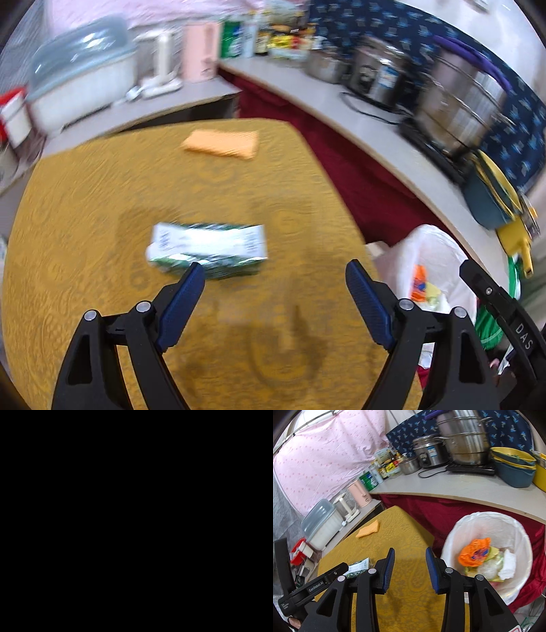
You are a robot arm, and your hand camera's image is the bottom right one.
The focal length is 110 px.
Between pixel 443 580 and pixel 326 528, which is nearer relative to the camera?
pixel 443 580

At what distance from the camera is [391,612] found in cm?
19.2

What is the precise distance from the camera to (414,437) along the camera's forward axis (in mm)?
786

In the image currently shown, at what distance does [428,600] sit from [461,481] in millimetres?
476

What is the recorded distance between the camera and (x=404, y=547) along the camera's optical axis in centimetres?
33.2

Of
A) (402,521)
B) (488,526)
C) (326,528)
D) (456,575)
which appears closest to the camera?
(456,575)

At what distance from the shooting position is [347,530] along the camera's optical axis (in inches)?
27.29

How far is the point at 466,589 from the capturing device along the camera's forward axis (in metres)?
0.06

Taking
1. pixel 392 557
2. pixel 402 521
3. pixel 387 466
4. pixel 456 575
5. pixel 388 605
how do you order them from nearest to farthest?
pixel 456 575
pixel 392 557
pixel 388 605
pixel 402 521
pixel 387 466

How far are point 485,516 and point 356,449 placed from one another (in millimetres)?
1227

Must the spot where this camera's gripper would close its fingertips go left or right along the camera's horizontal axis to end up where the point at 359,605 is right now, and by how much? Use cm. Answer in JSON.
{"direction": "left", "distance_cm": 3.1}

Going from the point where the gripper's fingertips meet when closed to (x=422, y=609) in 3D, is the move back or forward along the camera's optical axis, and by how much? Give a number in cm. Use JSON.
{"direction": "forward", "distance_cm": 4.7}

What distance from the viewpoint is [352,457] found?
0.79m

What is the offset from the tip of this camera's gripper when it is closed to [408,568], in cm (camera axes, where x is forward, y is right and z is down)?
(14.0, -0.6, 8.1)

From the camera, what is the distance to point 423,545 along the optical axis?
0.31 meters

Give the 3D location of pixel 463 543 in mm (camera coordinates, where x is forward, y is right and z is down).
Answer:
(301, 167, 59)

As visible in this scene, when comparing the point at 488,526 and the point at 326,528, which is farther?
the point at 326,528

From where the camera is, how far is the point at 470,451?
34.4 cm

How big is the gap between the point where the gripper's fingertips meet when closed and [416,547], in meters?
0.18

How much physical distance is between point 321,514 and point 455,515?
38.44 inches

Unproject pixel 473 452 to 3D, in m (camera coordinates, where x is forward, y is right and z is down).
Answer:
(0.340, 0.295, -0.335)

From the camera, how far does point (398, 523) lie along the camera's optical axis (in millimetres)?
440

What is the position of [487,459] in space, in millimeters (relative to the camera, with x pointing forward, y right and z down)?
(349, 392, -332)

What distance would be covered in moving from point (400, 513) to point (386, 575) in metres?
0.42

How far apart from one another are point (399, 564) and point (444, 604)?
0.563ft

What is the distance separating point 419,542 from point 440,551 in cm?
61.6

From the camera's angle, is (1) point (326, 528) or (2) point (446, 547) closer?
(2) point (446, 547)
